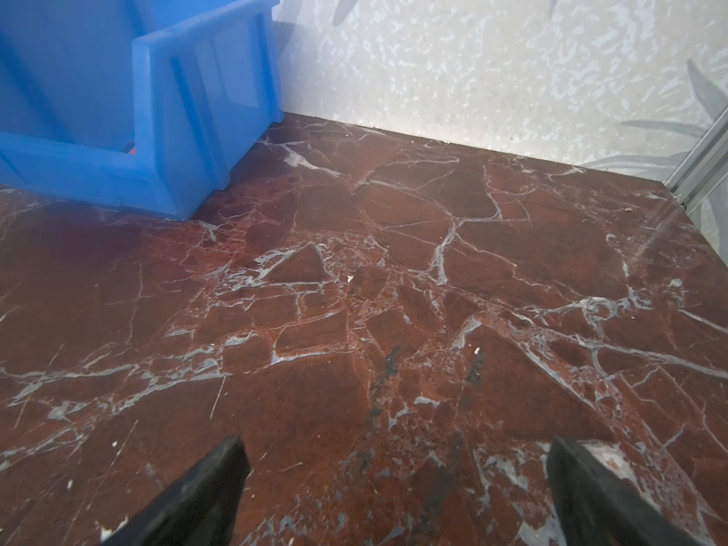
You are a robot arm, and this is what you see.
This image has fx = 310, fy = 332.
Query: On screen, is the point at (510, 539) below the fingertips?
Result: yes
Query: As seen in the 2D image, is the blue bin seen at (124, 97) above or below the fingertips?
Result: above
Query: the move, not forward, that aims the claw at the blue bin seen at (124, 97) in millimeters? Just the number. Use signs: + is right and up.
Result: -270, 98
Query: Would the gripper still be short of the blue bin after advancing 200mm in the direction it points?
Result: yes
